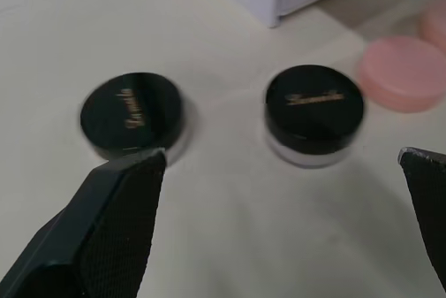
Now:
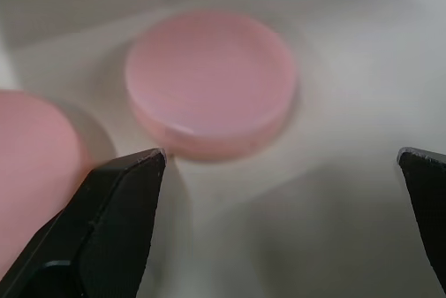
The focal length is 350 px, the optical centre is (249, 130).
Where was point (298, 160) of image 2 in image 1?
out of view
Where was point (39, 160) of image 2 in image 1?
[430, 56]
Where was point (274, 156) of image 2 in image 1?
out of view
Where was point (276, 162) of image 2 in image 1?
out of view
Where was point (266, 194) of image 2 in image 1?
out of view
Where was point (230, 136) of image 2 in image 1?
out of view
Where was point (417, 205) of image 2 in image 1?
on the gripper
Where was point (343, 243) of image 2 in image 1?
out of view
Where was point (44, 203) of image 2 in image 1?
out of view
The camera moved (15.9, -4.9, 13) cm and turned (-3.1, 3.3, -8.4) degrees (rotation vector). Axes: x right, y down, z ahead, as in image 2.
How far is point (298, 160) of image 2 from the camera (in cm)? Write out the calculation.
Match in image 1: out of view, so can't triangulate
Estimated depth ≈ 11.1 cm
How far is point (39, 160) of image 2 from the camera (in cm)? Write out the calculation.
Match in image 1: (430, 56)
Lens distortion: small
Corrected for the turn = (430, 56) rotated by (3.1, -3.3, 8.4) degrees = (417, 64)
Parallax in x = 417 - 39 = 378 px
Pixels from centre = 417 - 249 = 168 px
Depth = (focal length · move right - pixels from centre · move ahead) / parallax = (350 · 15.9 - 168 · 13) / 378 = (5565 - 2184) / 378 = 3381 / 378 = 8.9 cm
